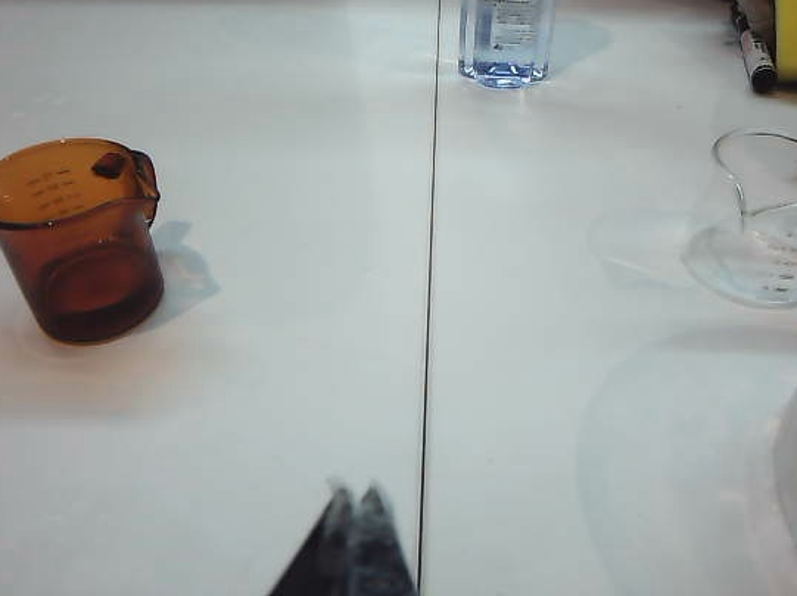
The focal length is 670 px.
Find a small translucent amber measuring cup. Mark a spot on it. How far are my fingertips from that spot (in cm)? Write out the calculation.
Where the fingertips would meet: at (359, 501), depth ≈ 9.6 cm
Small translucent amber measuring cup: at (71, 234), depth ≈ 23.3 cm
Forward = object depth - fingertip depth = 23.3 - 9.6 = 13.7 cm
Right of the fingertips ≈ -11.2 cm
Down from the fingertips ≈ -3.9 cm
Straight-line distance = √(forward² + right² + down²) = √(13.7² + (-11.2)² + (-3.9)²) = 18.1 cm
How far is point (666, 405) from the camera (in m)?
0.247
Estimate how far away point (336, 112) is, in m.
0.419
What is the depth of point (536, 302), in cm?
28.8
